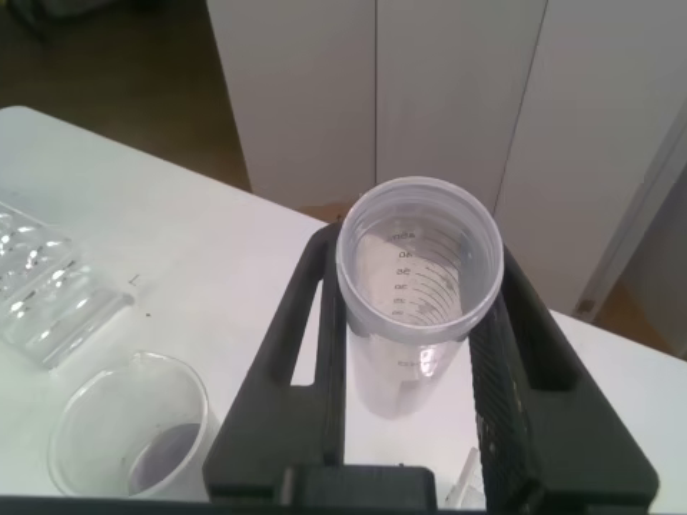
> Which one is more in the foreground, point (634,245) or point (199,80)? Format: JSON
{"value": "point (634,245)"}
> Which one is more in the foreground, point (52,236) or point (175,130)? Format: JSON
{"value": "point (52,236)"}
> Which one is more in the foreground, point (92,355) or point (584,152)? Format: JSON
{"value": "point (92,355)"}
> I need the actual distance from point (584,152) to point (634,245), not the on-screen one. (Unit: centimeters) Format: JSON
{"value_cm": 21}
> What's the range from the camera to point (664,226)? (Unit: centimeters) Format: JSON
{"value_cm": 106}
